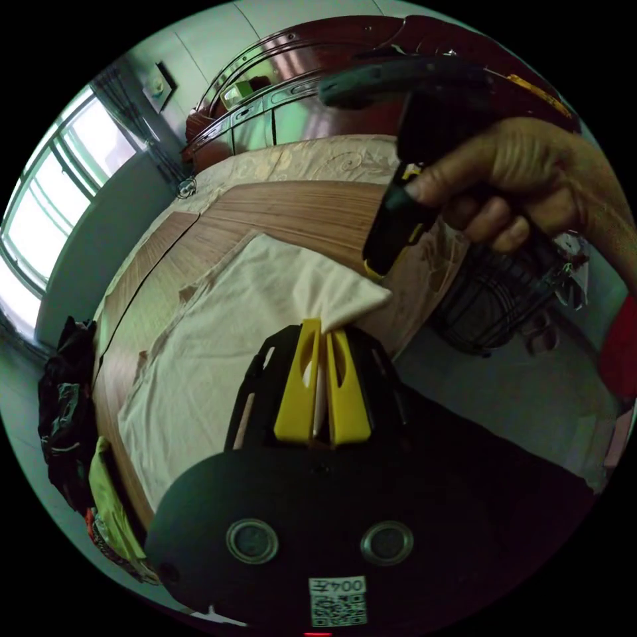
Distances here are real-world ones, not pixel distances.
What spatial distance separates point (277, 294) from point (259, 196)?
60.9 centimetres

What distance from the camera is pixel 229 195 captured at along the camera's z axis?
817mm

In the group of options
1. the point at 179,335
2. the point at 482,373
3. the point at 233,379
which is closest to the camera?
the point at 233,379

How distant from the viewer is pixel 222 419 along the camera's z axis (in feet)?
1.011

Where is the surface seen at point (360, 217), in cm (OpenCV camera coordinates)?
(10.2, -28.8, 44.8)

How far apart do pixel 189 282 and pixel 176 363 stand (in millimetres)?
310

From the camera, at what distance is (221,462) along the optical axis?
4.5cm

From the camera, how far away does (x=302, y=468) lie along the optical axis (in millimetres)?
46

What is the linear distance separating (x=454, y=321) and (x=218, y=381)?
1.157 meters

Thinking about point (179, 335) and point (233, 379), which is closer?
point (233, 379)

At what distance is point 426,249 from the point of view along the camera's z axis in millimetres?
422

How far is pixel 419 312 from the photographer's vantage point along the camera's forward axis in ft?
1.466

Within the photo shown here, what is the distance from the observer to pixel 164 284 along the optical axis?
0.624m

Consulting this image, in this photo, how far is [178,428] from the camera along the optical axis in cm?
32.4

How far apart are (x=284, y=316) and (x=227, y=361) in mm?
153

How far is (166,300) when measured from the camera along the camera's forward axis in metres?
0.563

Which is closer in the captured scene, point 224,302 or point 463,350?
point 224,302

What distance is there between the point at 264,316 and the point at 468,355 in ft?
4.007

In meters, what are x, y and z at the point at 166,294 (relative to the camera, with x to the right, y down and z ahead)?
(-0.610, -0.122, 0.581)

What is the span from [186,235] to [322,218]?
78.6 cm

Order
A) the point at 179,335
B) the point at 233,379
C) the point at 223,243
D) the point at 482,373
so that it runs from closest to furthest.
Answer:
the point at 233,379 → the point at 179,335 → the point at 223,243 → the point at 482,373

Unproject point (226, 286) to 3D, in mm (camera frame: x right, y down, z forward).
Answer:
(-252, -105, 451)
